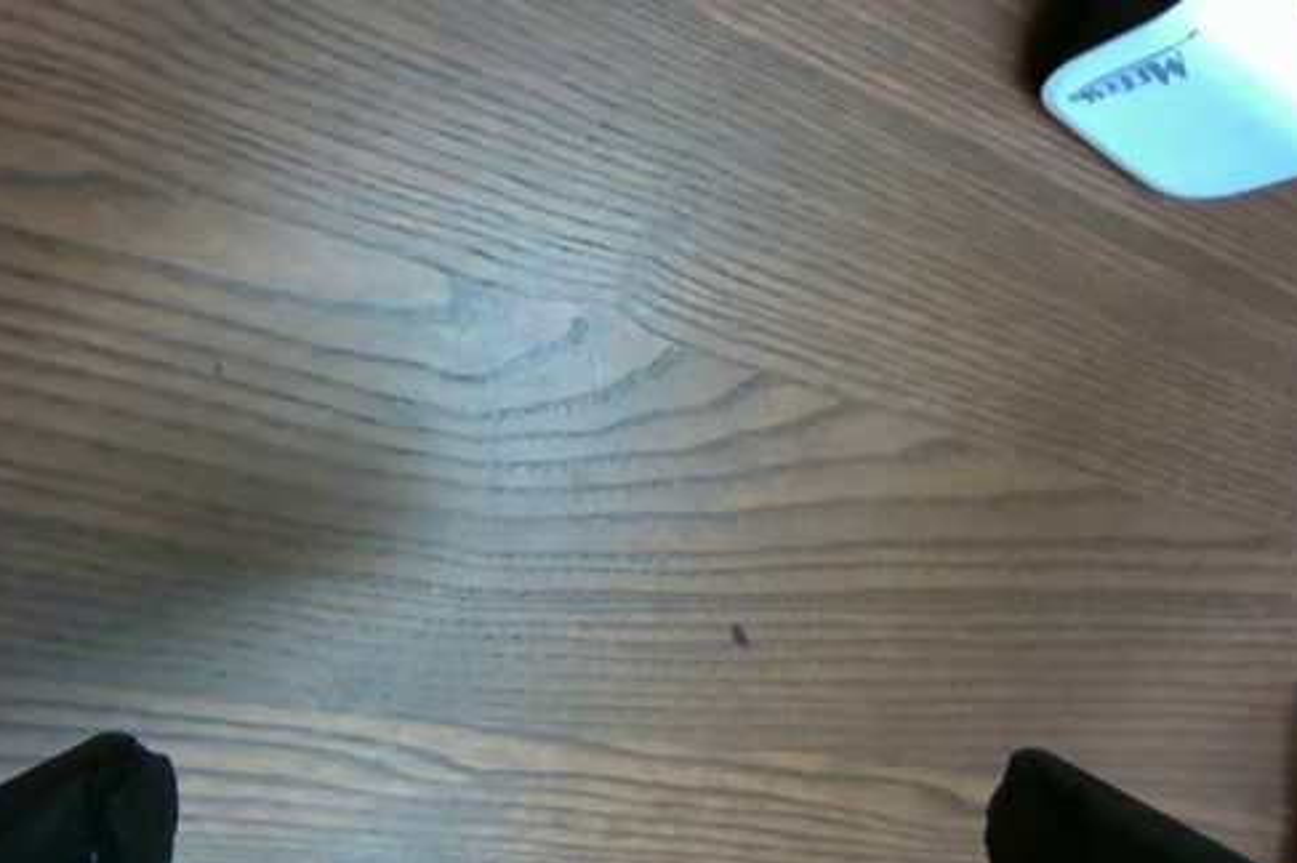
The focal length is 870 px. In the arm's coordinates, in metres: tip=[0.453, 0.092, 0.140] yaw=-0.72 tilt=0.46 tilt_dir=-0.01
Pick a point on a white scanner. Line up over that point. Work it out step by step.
White scanner: pixel (1226, 94)
Where the gripper would land: (374, 521)
Gap right in the picture ≈ 0.239 m
Gap up in the picture ≈ 0.120 m
Picture right, in the arm's axes = (cos(yaw), sin(yaw)) = (cos(-0.72), sin(-0.72)) = (0.752, -0.659)
Picture up, in the arm's axes = (-sin(yaw), cos(yaw)) = (0.659, 0.752)
Move = gap right · picture right + gap up · picture up = 0.239 · (0.752, -0.659) + 0.120 · (0.659, 0.752) = (0.259, -0.067) m
New position = tip + move = (0.453, 0.092) + (0.259, -0.067) = (0.712, 0.025) m
Distance to move = √(0.259² + (-0.067)²) = 0.268 m
Lined up before moving (within 0.02 m)? 0.268 ≥ 0.02, so no
